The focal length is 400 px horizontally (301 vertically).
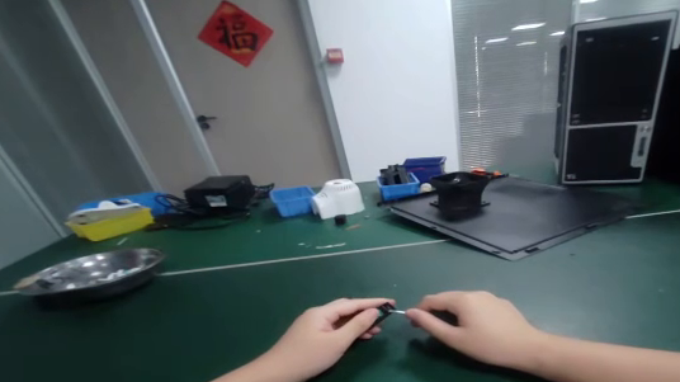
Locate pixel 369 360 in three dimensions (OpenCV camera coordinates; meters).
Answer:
(0.026, 0.209, 0.343)

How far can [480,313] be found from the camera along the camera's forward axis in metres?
0.311

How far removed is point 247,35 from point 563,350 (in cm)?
325.5

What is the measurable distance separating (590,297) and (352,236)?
1.464 feet

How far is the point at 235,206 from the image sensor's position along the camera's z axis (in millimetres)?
1109

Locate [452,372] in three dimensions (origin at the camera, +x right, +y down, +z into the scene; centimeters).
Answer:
(9.5, 20.6, 30.2)

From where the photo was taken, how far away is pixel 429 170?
1.072m

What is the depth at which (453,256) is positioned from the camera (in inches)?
22.67

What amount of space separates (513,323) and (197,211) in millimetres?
957

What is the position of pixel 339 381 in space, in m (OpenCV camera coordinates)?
(-0.003, 0.219, 0.318)

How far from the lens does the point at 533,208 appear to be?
0.730m

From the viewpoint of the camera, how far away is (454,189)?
2.529 ft

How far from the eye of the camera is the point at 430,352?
340 millimetres

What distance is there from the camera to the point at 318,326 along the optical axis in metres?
0.347

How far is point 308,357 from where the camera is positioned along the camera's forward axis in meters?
0.315

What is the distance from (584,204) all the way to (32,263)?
3.754ft
